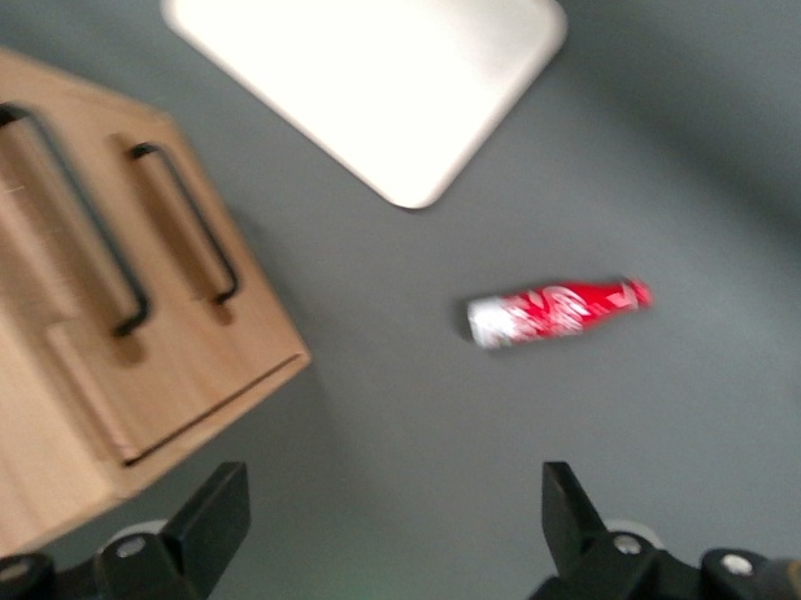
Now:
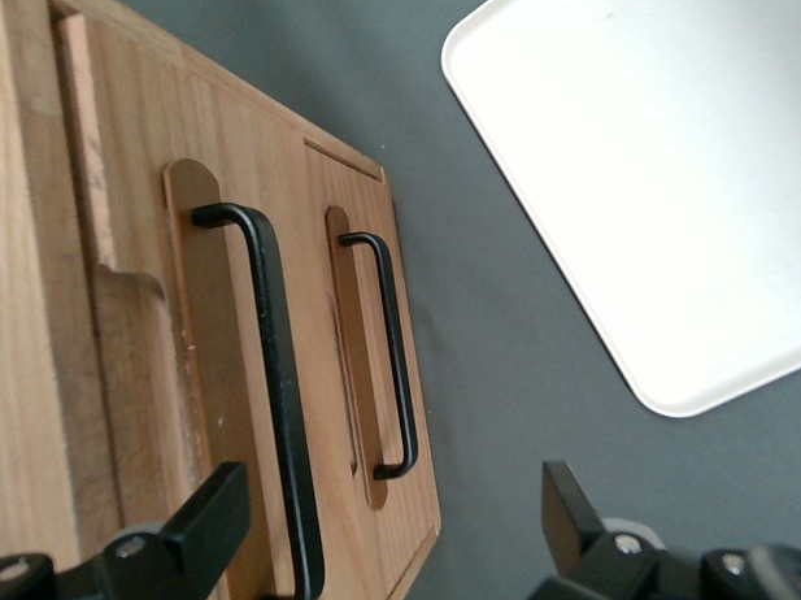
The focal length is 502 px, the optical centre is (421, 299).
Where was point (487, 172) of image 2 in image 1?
[237, 89]
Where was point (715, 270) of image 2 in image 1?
[408, 98]
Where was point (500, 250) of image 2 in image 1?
[269, 142]
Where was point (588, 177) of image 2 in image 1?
[305, 66]
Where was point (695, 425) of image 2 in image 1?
[441, 207]
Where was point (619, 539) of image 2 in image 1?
on the gripper
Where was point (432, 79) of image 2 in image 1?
[164, 34]
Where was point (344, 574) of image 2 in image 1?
[203, 351]
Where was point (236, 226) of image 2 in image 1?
[23, 138]
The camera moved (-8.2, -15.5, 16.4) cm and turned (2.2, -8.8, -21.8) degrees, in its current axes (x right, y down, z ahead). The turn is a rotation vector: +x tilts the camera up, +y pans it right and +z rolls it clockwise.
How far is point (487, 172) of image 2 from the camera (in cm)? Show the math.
In image 1: (237, 89)
Lens distortion: small
Corrected for the turn = (237, 89) rotated by (-2.2, 8.8, 21.8) degrees = (403, 80)
Disparity in y = 80 - 172 = -92 px
Pixels from centre = 80 - 299 = -219 px
Depth = (focal length * move down - pixels from centre * move ahead) / disparity = (502 * (-15.5) - (-219) * 16.4) / (-92) = (-7781 - (-3591.6)) / (-92) = -4189.4 / (-92) = 45.5 cm
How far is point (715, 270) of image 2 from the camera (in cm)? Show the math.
In image 1: (408, 98)
Lens distortion: small
Corrected for the turn = (408, 98) rotated by (-2.2, 8.8, 21.8) degrees = (556, 140)
Disparity in x = 556 - 715 = -159 px
Pixels from centre = 556 - 421 = 135 px
Depth = (focal length * move right - pixels from centre * move ahead) / disparity = (502 * (-8.2) - 135 * 16.4) / (-159) = (-4116.4 - 2214) / (-159) = -6330.4 / (-159) = 39.8 cm
